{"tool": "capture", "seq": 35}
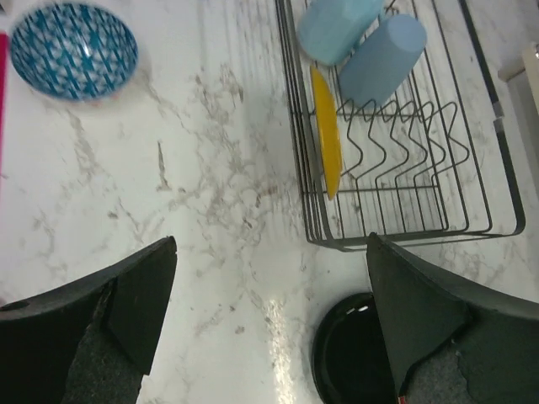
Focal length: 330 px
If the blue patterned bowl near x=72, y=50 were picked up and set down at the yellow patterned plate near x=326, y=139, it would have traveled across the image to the right.
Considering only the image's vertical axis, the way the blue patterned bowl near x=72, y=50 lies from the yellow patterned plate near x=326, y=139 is up.
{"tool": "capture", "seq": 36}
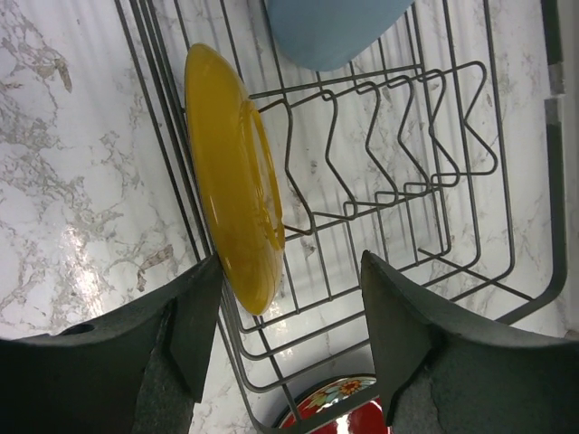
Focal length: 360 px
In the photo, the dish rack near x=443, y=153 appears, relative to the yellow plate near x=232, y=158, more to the right.
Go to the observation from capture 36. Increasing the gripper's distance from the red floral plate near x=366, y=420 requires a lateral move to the left.
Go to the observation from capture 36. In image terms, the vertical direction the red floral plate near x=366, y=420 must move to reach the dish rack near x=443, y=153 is up.
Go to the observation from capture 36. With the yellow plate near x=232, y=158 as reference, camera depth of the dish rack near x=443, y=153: farther.
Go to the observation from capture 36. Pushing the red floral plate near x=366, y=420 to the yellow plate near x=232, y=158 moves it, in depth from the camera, closer
